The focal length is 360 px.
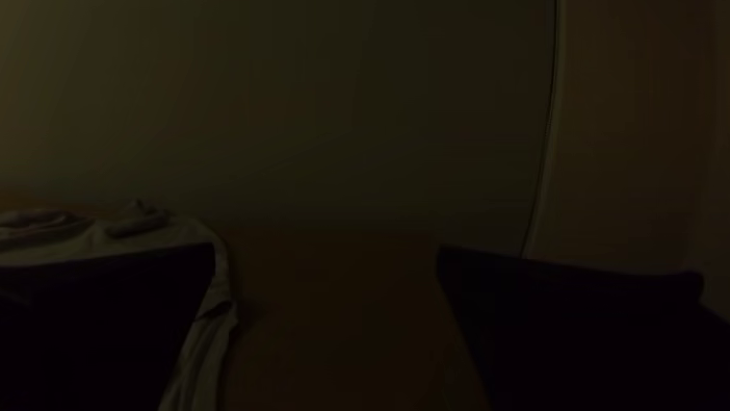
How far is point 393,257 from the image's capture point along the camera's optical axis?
49.9cm

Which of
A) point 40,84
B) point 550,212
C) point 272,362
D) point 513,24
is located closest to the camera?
point 272,362

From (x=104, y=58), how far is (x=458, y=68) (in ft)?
2.04

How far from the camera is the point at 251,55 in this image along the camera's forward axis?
0.51 metres

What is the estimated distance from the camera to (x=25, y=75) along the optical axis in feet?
1.31

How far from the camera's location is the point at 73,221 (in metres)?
0.41

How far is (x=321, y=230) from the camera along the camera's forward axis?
0.56 m

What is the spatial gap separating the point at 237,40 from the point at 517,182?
1.932 ft

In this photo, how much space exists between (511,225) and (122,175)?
2.475 feet

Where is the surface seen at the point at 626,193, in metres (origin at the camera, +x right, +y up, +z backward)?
(0.684, 0.008, -0.748)

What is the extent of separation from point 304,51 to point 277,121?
0.12 m

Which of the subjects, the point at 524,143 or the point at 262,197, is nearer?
the point at 262,197

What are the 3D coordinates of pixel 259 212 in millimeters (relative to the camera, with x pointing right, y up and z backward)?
(-175, -14, -581)

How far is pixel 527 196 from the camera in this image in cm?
70.4

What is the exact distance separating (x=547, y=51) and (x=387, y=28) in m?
0.36

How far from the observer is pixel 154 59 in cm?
46.7

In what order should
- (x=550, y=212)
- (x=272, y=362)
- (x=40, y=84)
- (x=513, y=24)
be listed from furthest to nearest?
(x=550, y=212), (x=513, y=24), (x=40, y=84), (x=272, y=362)

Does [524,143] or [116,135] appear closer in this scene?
[116,135]

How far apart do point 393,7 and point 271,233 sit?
16.58 inches

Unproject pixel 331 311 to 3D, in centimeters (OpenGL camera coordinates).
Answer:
(-3.2, -10.8, -35.2)

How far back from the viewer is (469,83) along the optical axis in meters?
0.60

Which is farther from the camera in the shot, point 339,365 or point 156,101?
point 156,101

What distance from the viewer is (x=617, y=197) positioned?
2.455 ft
